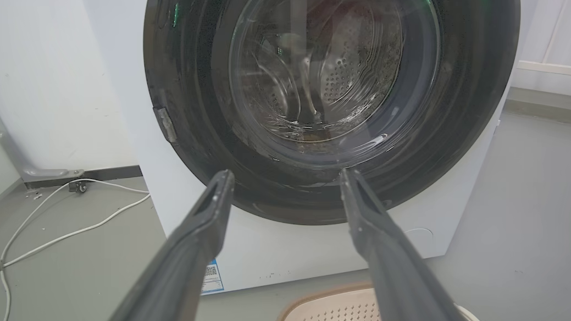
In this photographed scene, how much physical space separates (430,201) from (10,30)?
120.8 centimetres

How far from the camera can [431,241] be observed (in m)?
0.61

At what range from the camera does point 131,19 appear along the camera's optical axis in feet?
1.05

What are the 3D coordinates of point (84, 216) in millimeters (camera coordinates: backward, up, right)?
(-918, -191, -680)

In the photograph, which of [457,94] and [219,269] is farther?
[219,269]

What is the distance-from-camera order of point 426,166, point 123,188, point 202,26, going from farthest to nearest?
point 123,188, point 426,166, point 202,26

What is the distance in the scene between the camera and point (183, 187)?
1.478 feet

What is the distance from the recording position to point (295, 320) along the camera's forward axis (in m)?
0.46

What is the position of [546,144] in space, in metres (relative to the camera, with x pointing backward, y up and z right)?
(-1.047, 0.067, 1.078)

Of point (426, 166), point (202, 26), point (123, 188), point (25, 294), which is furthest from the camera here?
point (123, 188)

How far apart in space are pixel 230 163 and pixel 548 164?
1177 mm

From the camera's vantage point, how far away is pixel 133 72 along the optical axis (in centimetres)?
35.1

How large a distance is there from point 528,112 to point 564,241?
946 mm

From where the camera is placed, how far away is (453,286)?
1.934ft

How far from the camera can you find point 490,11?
329 millimetres

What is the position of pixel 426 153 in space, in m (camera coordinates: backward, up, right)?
(-0.440, 0.011, 0.234)

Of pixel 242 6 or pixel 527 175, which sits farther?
pixel 527 175

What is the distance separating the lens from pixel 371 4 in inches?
14.73

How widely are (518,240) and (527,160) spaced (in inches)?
18.64

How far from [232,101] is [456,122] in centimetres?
34.5

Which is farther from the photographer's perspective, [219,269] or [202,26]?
[219,269]

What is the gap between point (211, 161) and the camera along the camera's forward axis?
403 mm

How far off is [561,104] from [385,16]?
1.51m
